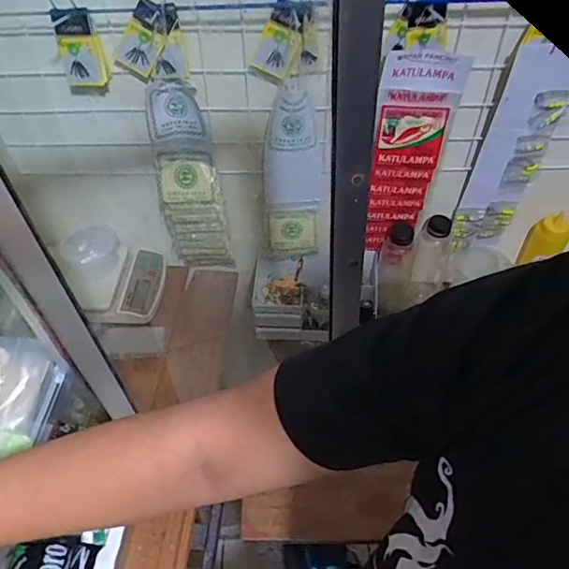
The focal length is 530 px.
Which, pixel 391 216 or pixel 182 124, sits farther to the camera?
pixel 391 216

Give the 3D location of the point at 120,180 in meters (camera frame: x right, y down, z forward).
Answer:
(-0.276, -0.175, 0.892)

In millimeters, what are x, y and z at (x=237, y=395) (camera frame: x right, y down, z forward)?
(-33, 77, 367)

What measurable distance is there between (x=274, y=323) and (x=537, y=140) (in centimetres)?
50.8

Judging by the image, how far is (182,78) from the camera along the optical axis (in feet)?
2.428

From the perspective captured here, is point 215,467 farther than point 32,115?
No

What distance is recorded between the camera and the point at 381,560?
375 millimetres

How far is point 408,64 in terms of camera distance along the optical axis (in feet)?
2.269

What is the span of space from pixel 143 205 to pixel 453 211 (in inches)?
21.15

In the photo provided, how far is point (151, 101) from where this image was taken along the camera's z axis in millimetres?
775

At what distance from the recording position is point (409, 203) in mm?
875

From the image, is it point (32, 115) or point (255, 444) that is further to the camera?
point (32, 115)

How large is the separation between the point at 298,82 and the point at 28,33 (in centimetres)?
36.3

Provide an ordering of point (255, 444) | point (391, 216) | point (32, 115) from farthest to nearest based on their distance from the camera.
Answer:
1. point (391, 216)
2. point (32, 115)
3. point (255, 444)

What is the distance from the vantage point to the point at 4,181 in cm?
36.7

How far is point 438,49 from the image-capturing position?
67.1cm

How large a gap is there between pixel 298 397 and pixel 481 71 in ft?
1.848

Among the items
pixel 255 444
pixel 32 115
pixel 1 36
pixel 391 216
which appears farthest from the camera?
pixel 391 216

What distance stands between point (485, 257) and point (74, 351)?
74.5 centimetres

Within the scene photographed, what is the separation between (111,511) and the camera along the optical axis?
36.9 cm

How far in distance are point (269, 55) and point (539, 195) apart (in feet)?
1.589

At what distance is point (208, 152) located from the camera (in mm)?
834

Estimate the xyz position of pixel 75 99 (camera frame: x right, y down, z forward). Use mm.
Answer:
(-305, -270, 775)
